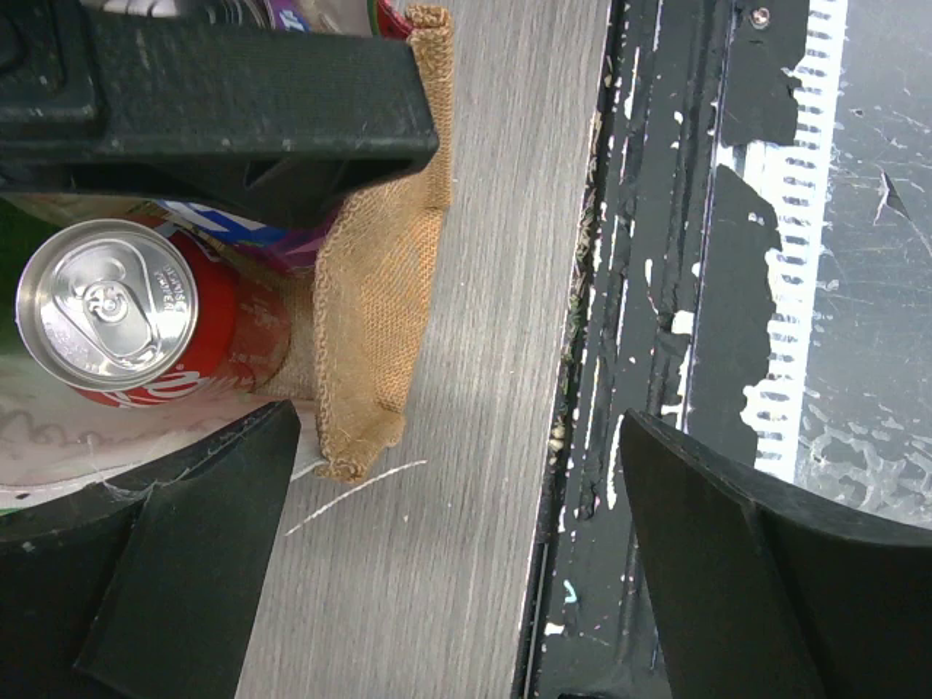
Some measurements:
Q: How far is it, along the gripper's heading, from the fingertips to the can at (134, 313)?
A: 37 millimetres.
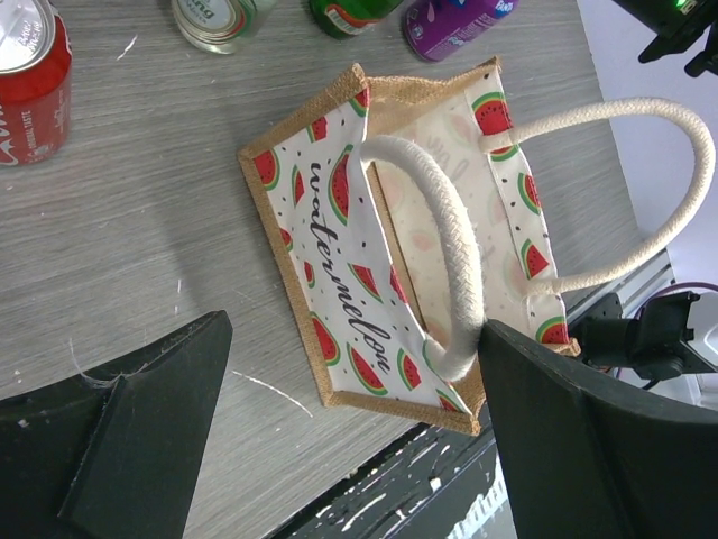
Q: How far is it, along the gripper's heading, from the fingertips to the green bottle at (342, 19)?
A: 326 millimetres.
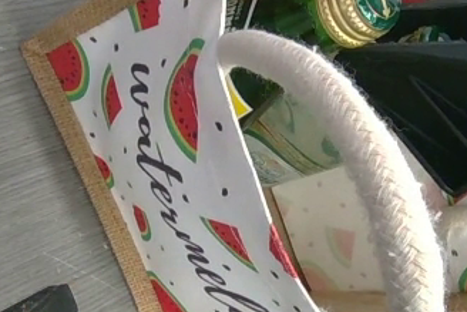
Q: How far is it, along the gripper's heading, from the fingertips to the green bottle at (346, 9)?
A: 101 millimetres.
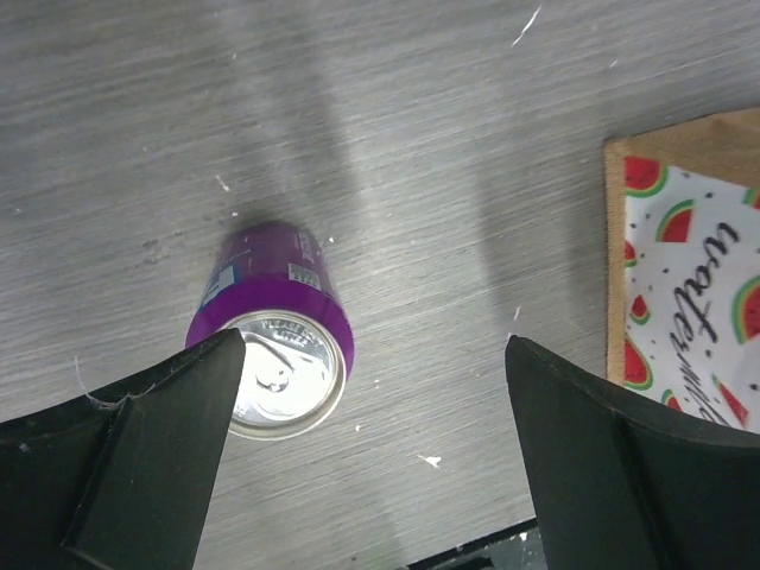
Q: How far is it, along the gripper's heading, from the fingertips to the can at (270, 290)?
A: 23 millimetres.
